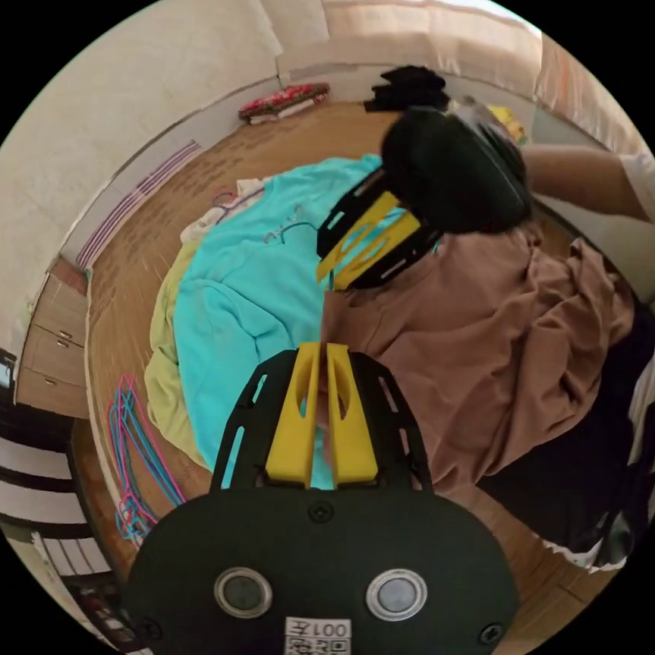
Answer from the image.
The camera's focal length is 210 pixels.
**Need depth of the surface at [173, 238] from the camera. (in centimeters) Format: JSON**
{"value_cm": 65.2}

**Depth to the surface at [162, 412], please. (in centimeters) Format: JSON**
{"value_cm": 31.4}

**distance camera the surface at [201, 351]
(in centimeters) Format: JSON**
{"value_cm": 35.4}

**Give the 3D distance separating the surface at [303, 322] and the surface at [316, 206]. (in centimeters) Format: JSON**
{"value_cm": 24.7}

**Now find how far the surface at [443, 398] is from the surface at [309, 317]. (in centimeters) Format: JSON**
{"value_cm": 20.5}

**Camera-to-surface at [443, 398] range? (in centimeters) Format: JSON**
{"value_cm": 20.6}

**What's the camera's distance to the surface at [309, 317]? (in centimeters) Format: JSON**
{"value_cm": 30.6}

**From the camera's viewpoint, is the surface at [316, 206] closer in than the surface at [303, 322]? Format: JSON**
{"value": false}

